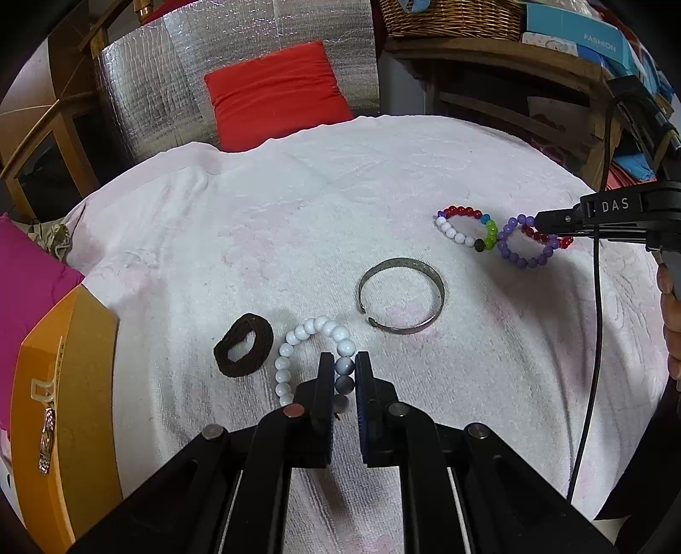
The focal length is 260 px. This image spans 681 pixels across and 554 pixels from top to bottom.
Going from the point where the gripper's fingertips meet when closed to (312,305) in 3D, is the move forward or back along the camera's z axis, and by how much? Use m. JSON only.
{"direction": "forward", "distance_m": 0.059}

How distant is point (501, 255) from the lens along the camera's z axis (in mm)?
195

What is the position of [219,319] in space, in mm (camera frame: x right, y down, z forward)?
(-97, 22, 196)

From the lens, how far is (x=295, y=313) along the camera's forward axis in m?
0.188

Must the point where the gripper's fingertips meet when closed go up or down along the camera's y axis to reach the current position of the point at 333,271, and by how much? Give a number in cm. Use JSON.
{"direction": "up", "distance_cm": 5.1}

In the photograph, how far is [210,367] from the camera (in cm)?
17.0

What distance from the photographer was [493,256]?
0.195 meters

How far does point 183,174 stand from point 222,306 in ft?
1.242

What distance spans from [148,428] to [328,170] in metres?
0.360

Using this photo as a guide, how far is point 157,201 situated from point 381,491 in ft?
1.780

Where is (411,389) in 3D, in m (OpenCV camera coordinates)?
(0.042, 0.057, 0.142)

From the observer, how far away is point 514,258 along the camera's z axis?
0.186 metres

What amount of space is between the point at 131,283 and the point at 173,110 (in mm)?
806

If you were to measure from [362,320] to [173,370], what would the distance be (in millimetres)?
154

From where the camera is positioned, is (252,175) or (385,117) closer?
(252,175)

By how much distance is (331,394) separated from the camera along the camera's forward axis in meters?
0.088

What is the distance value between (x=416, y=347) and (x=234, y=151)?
27.74 inches

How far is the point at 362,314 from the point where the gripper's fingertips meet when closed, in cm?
5.5

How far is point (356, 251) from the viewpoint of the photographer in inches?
8.60

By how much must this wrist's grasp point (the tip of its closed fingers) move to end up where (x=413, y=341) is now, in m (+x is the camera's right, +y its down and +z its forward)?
(0.047, -0.003, 0.031)

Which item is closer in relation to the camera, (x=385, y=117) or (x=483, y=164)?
(x=483, y=164)

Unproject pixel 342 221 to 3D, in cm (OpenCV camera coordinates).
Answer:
(0.3, -6.8, 24.6)

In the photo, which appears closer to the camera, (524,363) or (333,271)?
(524,363)

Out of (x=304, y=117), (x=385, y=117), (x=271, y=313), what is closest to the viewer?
(x=271, y=313)

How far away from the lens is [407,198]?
260mm

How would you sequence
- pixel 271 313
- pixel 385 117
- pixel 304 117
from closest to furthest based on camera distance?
pixel 271 313, pixel 385 117, pixel 304 117

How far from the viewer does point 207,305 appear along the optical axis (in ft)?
0.679
